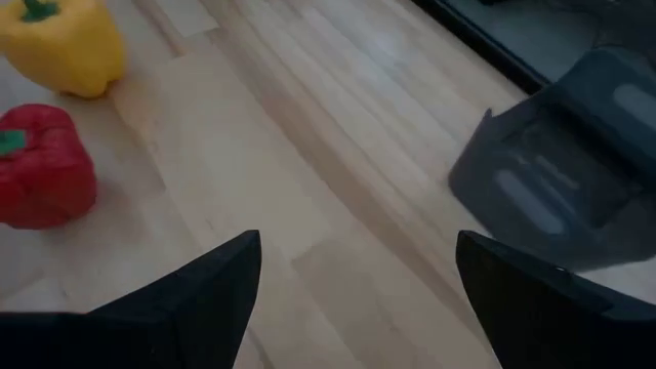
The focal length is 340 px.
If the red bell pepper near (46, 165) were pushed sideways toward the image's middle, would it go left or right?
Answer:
right
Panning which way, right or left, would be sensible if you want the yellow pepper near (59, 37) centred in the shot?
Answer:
left
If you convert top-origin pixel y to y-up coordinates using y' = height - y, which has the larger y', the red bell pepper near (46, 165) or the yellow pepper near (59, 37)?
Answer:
the yellow pepper
